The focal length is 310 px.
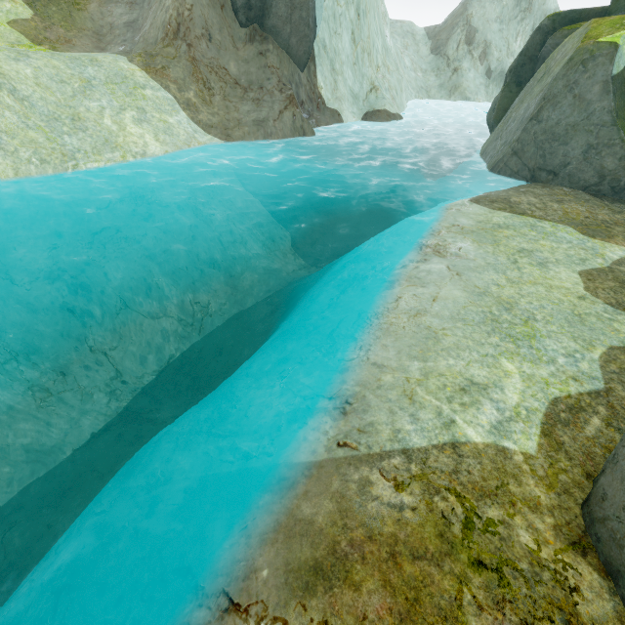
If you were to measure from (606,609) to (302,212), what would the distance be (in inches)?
767

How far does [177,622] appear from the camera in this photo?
3.30 metres

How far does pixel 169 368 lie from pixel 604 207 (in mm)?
18393

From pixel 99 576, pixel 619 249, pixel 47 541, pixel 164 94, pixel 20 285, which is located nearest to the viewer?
pixel 99 576

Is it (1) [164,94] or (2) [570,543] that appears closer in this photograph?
(2) [570,543]

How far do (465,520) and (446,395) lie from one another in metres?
1.82

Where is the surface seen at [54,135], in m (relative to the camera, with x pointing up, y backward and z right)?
(7.21, -12.70, -10.50)

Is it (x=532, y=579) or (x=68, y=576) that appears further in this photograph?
(x=68, y=576)

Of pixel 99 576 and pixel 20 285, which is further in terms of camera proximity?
pixel 20 285

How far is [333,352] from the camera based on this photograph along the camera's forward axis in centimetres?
630

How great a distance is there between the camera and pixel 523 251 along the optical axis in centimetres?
885

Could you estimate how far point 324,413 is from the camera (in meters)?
5.05

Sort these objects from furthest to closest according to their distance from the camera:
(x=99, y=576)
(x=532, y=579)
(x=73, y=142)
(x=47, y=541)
(x=73, y=142) > (x=47, y=541) > (x=99, y=576) > (x=532, y=579)

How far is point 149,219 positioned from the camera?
1325 cm

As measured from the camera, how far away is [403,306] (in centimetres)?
695

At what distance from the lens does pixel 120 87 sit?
15266mm

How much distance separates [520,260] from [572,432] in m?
5.37

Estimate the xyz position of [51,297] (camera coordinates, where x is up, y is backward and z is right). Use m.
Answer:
(0.52, -10.80, -9.03)

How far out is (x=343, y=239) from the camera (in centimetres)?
2045

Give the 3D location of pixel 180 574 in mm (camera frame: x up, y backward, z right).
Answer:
(-3153, -3758, -1591)

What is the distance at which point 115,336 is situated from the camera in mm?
12070

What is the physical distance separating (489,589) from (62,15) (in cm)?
3157

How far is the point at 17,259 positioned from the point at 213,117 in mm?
12373
